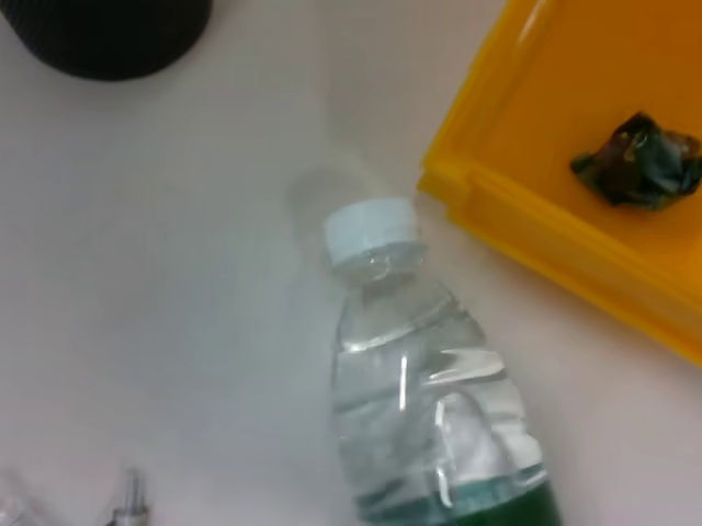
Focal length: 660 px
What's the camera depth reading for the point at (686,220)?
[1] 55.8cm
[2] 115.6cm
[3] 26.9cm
[3] 26.9cm
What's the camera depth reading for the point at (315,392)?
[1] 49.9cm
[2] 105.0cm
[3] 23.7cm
[3] 23.7cm
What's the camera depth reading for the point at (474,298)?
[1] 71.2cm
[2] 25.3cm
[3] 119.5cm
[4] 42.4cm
[2] 25.3cm
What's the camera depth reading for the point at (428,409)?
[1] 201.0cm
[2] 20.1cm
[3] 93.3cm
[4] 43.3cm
[2] 20.1cm
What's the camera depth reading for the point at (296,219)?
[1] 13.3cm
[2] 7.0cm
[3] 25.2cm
[3] 25.2cm
